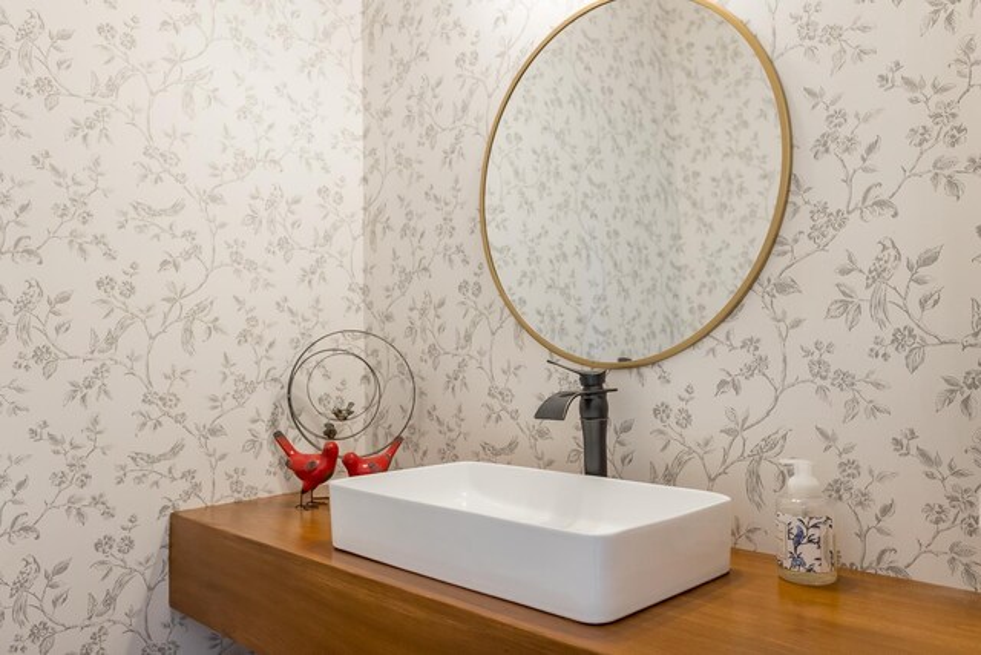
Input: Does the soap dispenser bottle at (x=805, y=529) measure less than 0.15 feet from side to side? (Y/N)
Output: N
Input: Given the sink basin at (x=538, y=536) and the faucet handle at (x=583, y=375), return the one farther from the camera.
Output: the faucet handle
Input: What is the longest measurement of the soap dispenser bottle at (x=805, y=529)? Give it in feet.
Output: 0.5 feet
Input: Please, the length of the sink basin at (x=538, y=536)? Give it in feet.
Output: 1.7 feet
